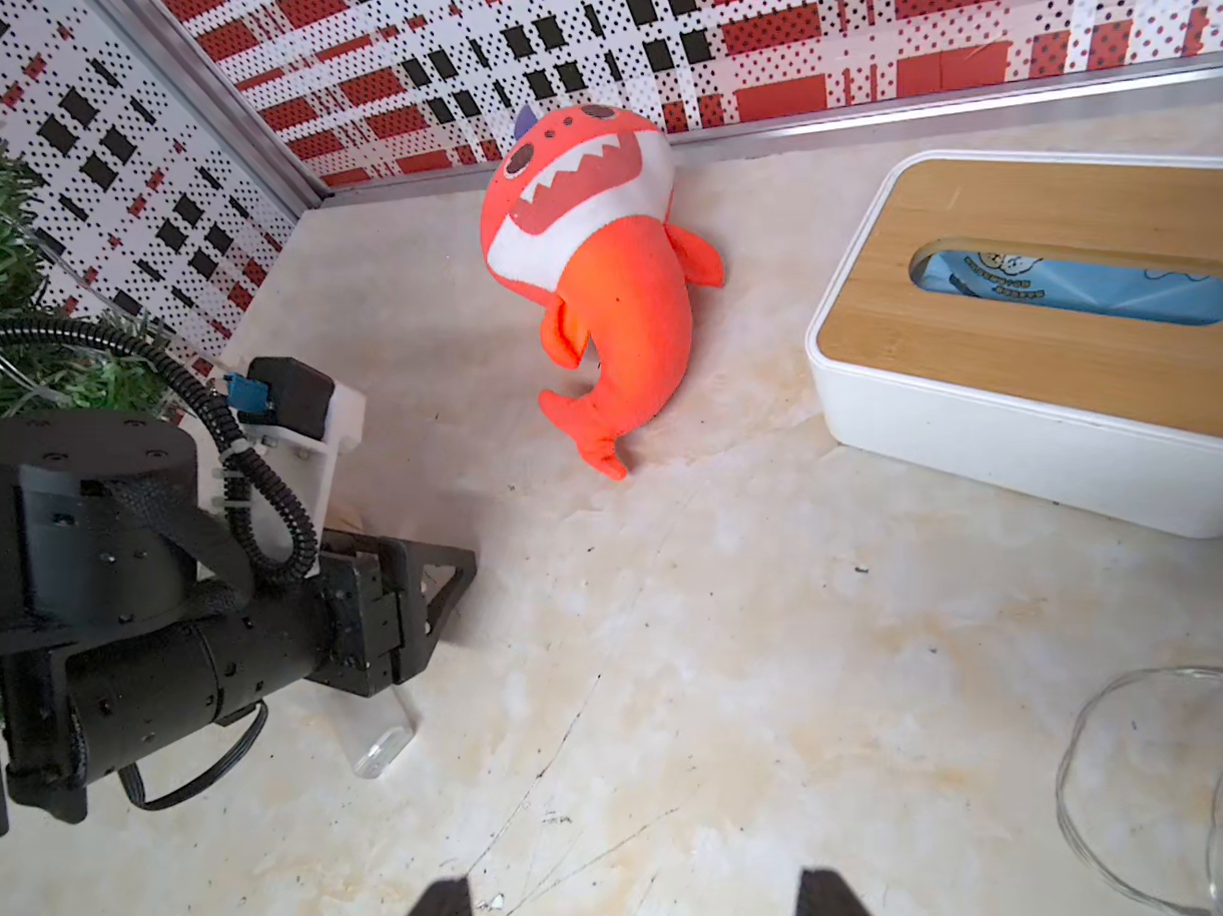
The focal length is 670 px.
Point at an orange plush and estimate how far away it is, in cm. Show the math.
Position in the image: (588, 250)
Opposite edges: (549, 115), (659, 410)
Apparent span = √((659 - 549)² + (410 - 115)²) = 315 px
Actual span ≈ 18.0 cm
Depth = focal length · actual span / apparent span = 670 · 18.0 / 315 = 38.3 cm
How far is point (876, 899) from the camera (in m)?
0.263
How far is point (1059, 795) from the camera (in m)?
0.254
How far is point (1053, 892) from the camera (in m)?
0.243
